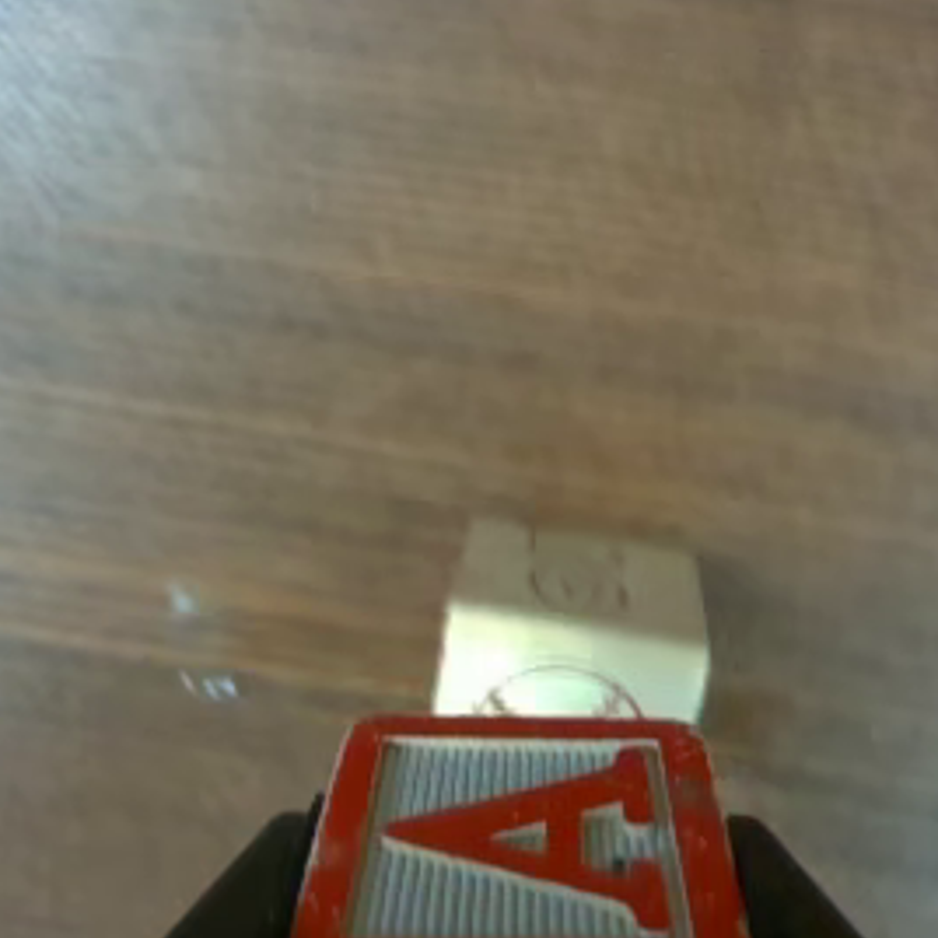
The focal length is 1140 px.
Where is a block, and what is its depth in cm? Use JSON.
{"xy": [523, 880], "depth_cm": 7.7}
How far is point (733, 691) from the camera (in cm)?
16.3
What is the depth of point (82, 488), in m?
0.159
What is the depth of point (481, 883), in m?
0.076
